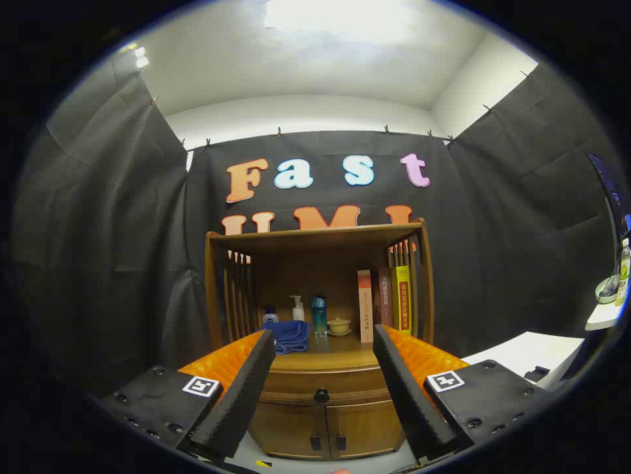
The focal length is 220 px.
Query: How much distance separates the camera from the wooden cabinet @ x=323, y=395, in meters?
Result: 0.447 meters.
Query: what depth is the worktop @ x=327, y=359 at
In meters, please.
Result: 0.592 meters.
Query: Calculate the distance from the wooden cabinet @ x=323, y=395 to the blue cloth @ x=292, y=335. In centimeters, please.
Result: 29.3 centimeters.
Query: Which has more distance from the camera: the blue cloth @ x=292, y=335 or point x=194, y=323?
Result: Point x=194, y=323.
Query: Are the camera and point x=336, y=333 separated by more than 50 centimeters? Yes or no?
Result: Yes.
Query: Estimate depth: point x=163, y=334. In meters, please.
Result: 0.940 meters.
